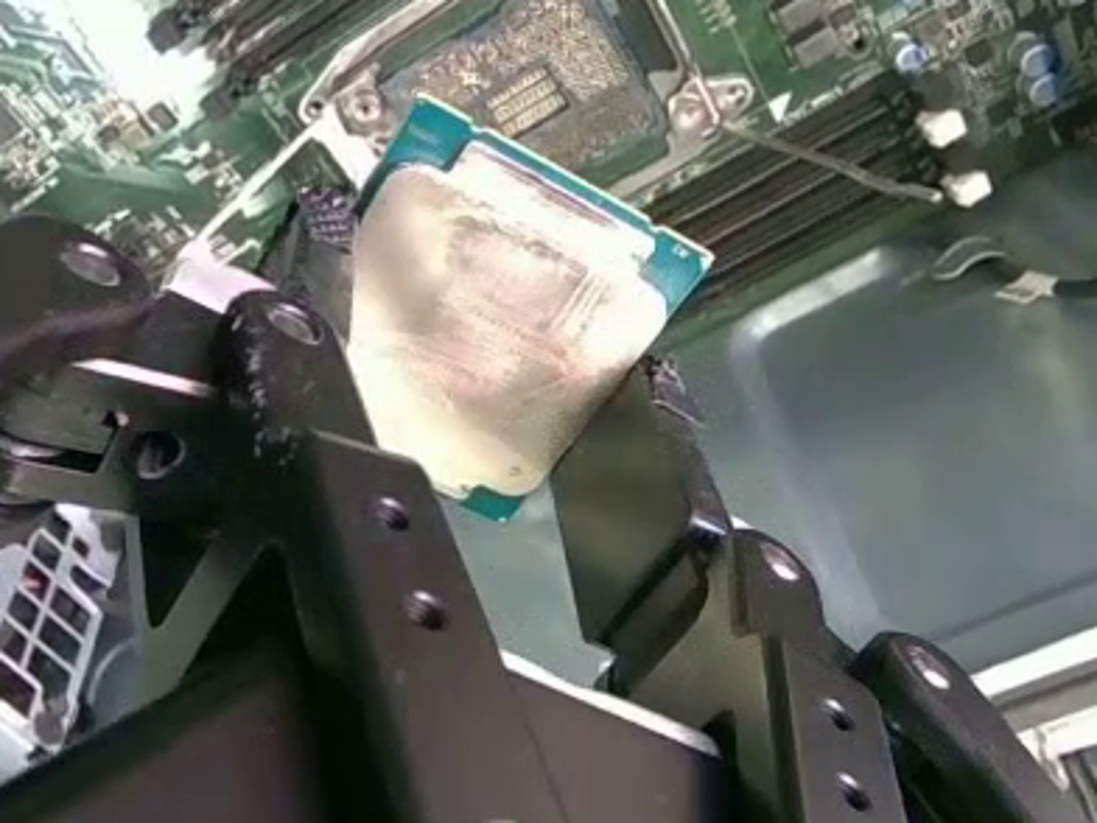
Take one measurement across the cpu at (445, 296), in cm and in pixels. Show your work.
True size ≈ 4.1 cm
Edges: (355, 244), (609, 391)
Size in the image = √((609 − 355)² + (391 − 244)²) = 293 px
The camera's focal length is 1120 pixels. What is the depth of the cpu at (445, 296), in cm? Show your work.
Distance = focal length × true size ÷ size in the image = 1120 × 4.1 ÷ 293 = 15.7 cm
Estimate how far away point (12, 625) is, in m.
0.337
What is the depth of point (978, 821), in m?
0.098
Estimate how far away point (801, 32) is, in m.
0.277
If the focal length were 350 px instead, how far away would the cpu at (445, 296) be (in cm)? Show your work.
Distance = focal length × true size ÷ size in the image = 350 × 4.1 ÷ 293 = 4.9 cm
